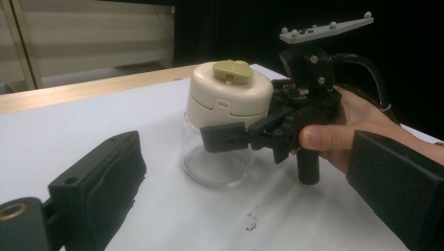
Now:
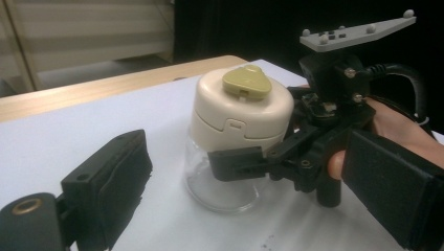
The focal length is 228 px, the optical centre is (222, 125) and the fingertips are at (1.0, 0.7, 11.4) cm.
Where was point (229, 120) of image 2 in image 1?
[217, 99]
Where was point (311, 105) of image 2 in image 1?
[289, 91]
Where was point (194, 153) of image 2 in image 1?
[189, 140]
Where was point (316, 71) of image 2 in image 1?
[290, 61]
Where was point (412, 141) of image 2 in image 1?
[370, 119]
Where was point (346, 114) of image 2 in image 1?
[315, 97]
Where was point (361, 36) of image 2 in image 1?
[324, 31]
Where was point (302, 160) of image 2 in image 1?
[275, 130]
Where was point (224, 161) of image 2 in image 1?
[213, 135]
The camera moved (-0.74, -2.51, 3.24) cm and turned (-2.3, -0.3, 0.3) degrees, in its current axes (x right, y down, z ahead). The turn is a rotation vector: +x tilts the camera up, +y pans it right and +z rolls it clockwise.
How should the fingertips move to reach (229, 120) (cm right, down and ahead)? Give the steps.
Same point in image 1: (217, 99)
Lens distortion: small
Corrected for the turn = (217, 99) rotated by (2.3, 0.3, -0.3) degrees = (218, 90)
Shift in y = 90 − 120 = -30 px
Pixels from centre = 90 − 125 = -35 px
Depth = (focal length × move down − pixels from centre × move ahead) / shift = (228 × (-2.51) − (-35) × 3.24) / (-30) = (-572.28 − (-113.4)) / (-30) = -458.88 / (-30) = 15.3 cm
Right of the camera = (x − centre x) × depth / focal length = (229 − 222) × 15.3 / 228 = 0.5 cm
Down from the camera = (y − centre y) × depth / focal length = (120 − 125) × 15.3 / 228 = -0.3 cm
From the fingertips = (right, down, depth) − fingertips = (0.5, -0.3, 15.3) − (1.0, 0.7, 11.4) = (-0.5, -1.0, 3.9) cm
If I closed now, would that point be between the fingertips? no
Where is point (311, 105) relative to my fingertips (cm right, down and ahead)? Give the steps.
Same point in image 1: (289, 91)
Lens distortion: small
Corrected for the turn = (289, 91) rotated by (2.3, 0.3, -0.3) degrees = (291, 81)
Shift in y = 81 − 105 = -24 px
Pixels from centre = 81 − 125 = -44 px
Depth = (focal length × move down − pixels from centre × move ahead) / shift = (228 × (-2.51) − (-44) × 3.24) / (-24) = (-572.28 − (-142.56)) / (-24) = -429.72 / (-24) = 17.9 cm
Right of the camera = (x − centre x) × depth / focal length = (311 − 222) × 17.9 / 228 = 7.0 cm
Down from the camera = (y − centre y) × depth / focal length = (105 − 125) × 17.9 / 228 = -1.6 cm
From the fingertips = (right, down, depth) − fingertips = (7.0, -1.6, 17.9) − (1.0, 0.7, 11.4) = (6.0, -2.3, 6.5) cm
If I closed now, would that point be between the fingertips? no
